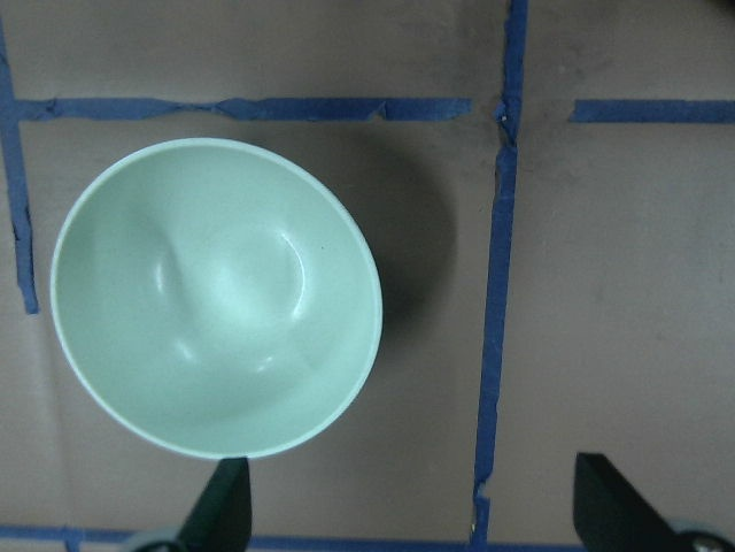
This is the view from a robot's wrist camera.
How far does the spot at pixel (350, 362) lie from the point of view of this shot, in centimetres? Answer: 23 centimetres
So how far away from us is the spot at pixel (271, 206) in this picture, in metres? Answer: 0.24 metres
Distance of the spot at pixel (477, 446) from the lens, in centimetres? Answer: 28 centimetres
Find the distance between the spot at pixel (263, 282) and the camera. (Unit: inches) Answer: 10 inches
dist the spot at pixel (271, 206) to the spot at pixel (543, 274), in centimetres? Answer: 13 centimetres
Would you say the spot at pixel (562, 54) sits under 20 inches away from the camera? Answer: yes
